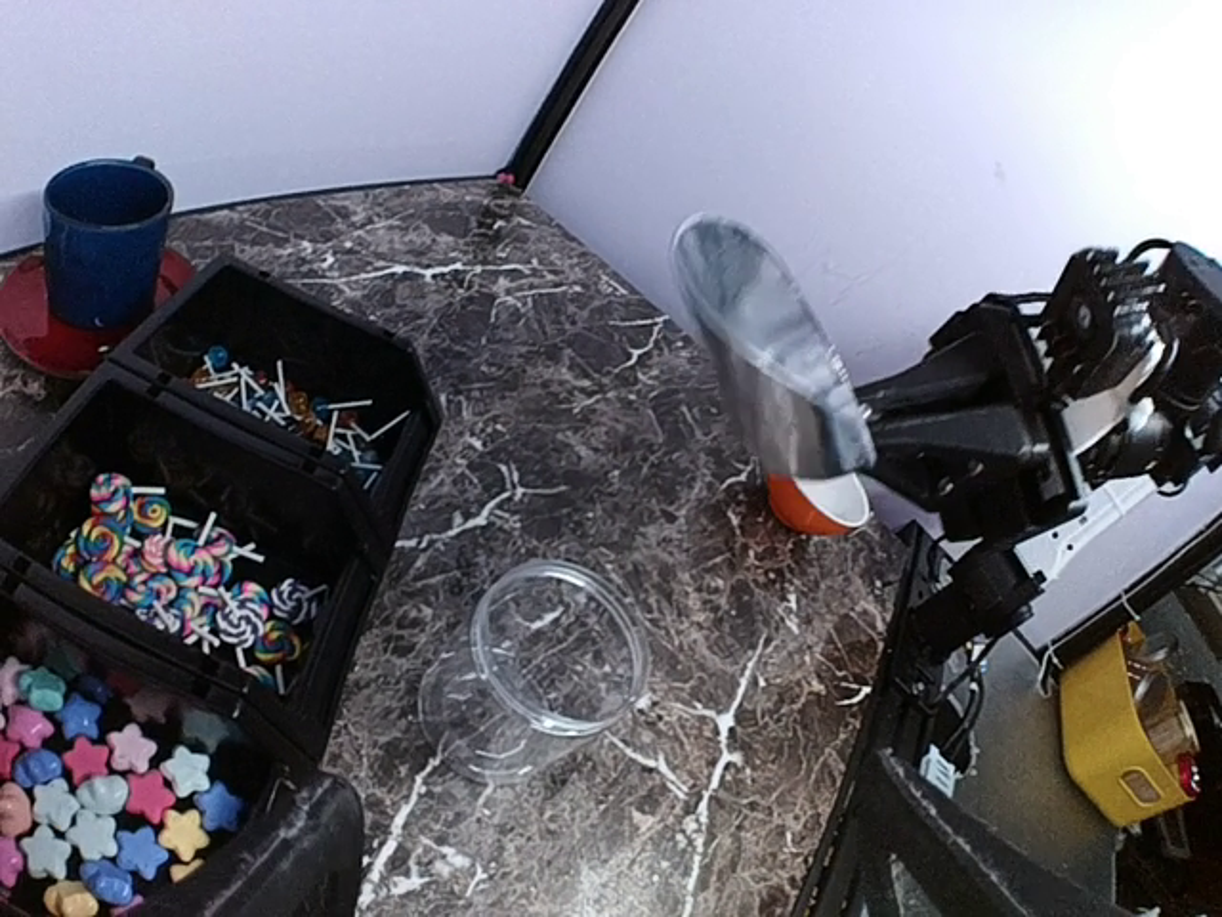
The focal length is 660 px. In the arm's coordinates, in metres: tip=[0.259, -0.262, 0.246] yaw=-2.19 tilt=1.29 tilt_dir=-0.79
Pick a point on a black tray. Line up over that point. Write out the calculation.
Black tray: at (340, 358)
Going straight down, the gripper lands: below the image
Error right in the image ≈ -0.086 m
Error up in the image ≈ 0.300 m
Image right, in the arm's axes = (cos(yaw), sin(yaw)) = (cos(-2.19), sin(-2.19)) = (-0.580, -0.814)
Image up, in the arm's axes = (-sin(yaw), cos(yaw)) = (0.814, -0.580)
Move = error right · image right + error up · image up = -0.086 · (-0.580, -0.814) + 0.300 · (0.814, -0.580) = (0.294, -0.104) m
New position = tip + move = (0.259, -0.262) + (0.294, -0.104) = (0.553, -0.366) m
Length of the move = √(0.294² + (-0.104)²) = 0.312 m
Lined up before the move (within 0.02 m)? 0.312 ≥ 0.02, so no
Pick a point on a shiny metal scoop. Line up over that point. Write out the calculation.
Shiny metal scoop: at (787, 390)
Going straight down, the gripper lands: below the image
Error right in the image ≈ 0.032 m
Error up in the image ≈ 0.091 m
Image right, in the arm's axes = (cos(yaw), sin(yaw)) = (cos(-2.19), sin(-2.19)) = (-0.580, -0.814)
Image up, in the arm's axes = (-sin(yaw), cos(yaw)) = (0.814, -0.580)
Move = error right · image right + error up · image up = 0.032 · (-0.580, -0.814) + 0.091 · (0.814, -0.580) = (0.056, -0.079) m
New position = tip + move = (0.259, -0.262) + (0.056, -0.079) = (0.315, -0.341) m
Length of the move = √(0.056² + (-0.079)²) = 0.097 m
Lined up before the move (within 0.02 m)? 0.097 ≥ 0.02, so no
